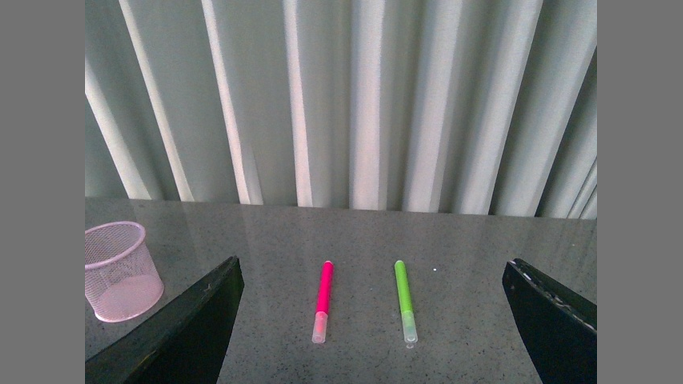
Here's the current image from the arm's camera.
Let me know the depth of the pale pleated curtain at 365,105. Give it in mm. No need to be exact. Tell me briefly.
Around 541 mm.

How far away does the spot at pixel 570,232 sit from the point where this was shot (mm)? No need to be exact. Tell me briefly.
About 580 mm.

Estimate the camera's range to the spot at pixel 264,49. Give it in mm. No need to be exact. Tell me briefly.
538 mm, roughly.

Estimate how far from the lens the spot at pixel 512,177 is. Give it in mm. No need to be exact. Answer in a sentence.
That's 599 mm.

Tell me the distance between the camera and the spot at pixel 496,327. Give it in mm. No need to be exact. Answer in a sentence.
I'd say 396 mm.

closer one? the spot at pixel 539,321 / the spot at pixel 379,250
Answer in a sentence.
That would be the spot at pixel 539,321.

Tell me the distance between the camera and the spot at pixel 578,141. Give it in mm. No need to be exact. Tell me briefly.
Somewhere near 543 mm.

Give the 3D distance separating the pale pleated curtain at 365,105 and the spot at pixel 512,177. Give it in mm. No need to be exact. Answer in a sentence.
The distance is about 311 mm.

